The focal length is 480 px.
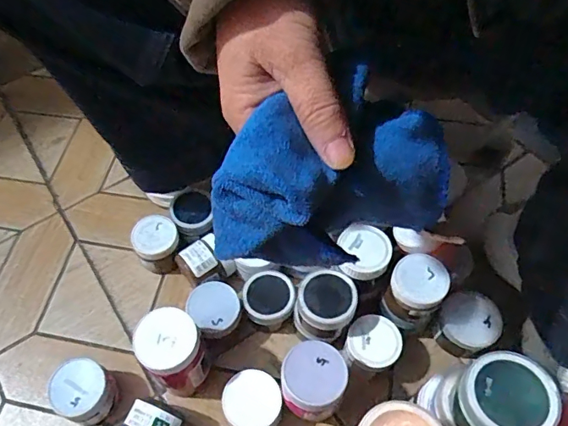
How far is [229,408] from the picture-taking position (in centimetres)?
47.3

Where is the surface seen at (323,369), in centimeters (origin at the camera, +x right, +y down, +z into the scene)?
(3.6, 14.3, 44.1)

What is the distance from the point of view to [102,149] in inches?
27.86

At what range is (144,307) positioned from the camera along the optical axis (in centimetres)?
57.7

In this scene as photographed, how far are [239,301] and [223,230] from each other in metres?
0.313

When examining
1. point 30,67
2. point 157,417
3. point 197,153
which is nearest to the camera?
point 157,417

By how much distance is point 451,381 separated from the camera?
388mm

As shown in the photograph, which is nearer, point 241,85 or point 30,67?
point 241,85

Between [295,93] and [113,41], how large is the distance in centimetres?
27.6

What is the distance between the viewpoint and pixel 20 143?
2.340ft

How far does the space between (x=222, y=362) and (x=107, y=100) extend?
307 millimetres

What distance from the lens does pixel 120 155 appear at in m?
0.505

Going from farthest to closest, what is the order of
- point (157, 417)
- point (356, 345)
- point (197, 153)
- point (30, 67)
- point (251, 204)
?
point (30, 67)
point (197, 153)
point (356, 345)
point (157, 417)
point (251, 204)

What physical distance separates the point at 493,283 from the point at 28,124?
66.7 cm

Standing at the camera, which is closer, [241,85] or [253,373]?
[241,85]

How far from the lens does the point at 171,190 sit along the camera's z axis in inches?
22.35

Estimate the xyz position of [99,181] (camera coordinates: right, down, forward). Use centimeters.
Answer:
(-26.2, -4.4, 67.6)

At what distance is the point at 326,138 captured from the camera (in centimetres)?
23.6

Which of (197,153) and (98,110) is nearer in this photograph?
(98,110)

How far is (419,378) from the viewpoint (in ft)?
1.781

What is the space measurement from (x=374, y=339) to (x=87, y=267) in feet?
1.201

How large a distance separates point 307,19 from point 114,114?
0.302 m

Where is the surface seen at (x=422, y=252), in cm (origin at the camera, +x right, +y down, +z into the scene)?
(14.4, 4.2, 51.1)
